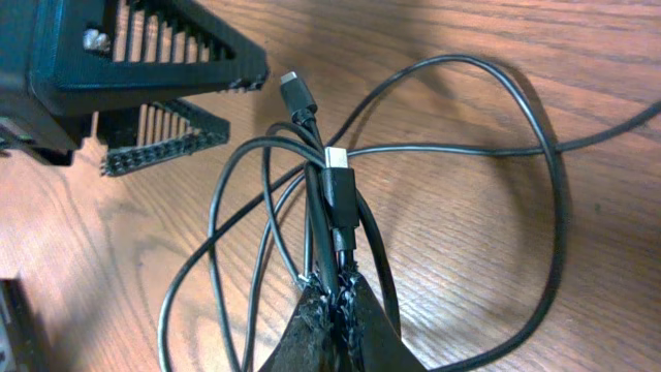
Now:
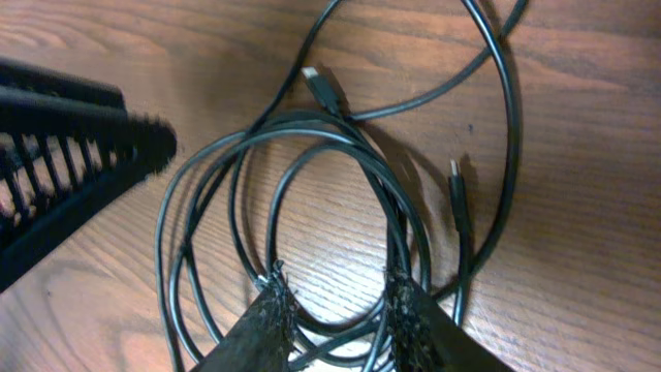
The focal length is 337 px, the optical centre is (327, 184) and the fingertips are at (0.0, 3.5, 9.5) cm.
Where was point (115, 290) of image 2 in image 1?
[199, 277]
